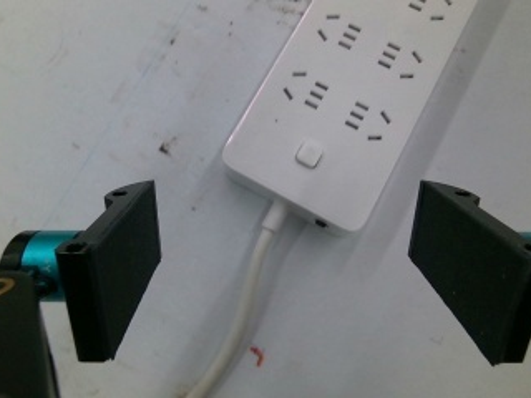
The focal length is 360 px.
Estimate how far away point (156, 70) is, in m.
0.24
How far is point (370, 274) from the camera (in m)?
0.21
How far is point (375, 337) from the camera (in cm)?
20.7
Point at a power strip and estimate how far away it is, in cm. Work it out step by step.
Position in the image: (316, 145)
Edge pixels: (280, 53), (415, 121)
Size in the image = √((415 − 280)² + (121 − 53)²) = 151 px
Physical size ≈ 8.5 cm
Distance from the camera = focal length × physical size / size in the image = 360 × 8.5 / 151 = 20.3 cm
